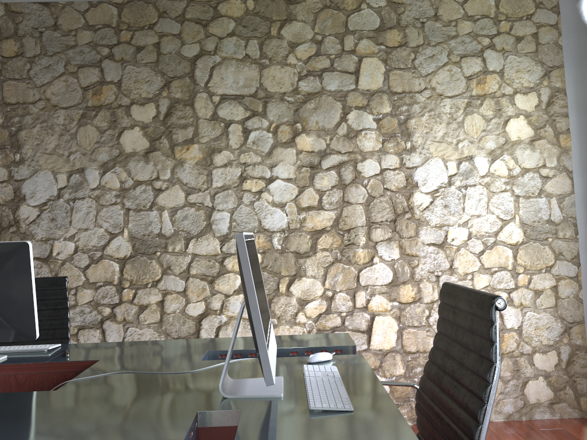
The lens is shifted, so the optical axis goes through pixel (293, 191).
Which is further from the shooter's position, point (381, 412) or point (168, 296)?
point (168, 296)

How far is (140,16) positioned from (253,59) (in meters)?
0.80

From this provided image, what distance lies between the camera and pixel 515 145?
10.9ft

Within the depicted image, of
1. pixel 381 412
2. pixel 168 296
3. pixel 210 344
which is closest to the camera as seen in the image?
pixel 381 412

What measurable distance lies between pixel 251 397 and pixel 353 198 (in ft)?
6.34

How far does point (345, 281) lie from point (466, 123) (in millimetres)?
1297

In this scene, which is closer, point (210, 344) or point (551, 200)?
point (210, 344)

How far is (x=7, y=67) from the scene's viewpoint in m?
3.29

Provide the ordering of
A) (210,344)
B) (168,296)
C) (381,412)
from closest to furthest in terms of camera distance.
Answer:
(381,412) < (210,344) < (168,296)

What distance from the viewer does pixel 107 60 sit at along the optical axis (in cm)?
329

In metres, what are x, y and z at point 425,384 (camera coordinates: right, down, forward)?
(0.45, 0.65, 1.71)

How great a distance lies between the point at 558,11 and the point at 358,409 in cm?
315

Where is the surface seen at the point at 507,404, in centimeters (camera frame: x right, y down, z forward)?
(134, 133, 317)

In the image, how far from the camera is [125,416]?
1369 mm

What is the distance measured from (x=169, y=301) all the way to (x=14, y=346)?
3.36 feet

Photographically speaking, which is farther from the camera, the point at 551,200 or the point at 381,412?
the point at 551,200

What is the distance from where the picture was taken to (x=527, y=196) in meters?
3.29

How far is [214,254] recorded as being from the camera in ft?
10.6

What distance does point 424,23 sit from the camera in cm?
337

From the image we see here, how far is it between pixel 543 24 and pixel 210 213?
254 centimetres

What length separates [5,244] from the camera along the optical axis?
2.06 meters

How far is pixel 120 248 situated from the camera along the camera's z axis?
3.21 meters

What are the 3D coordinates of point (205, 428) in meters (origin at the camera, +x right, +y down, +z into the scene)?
(-0.24, 0.65, 1.39)
